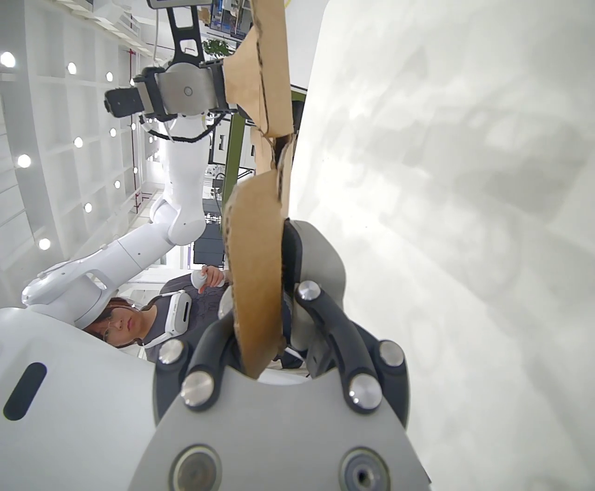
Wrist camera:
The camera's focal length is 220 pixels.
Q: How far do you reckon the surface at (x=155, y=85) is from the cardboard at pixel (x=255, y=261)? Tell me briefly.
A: About 22 centimetres apart.
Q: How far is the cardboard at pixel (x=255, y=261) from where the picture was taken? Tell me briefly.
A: Approximately 8 centimetres.
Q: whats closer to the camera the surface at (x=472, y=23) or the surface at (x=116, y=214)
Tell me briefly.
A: The closer one is the surface at (x=472, y=23).
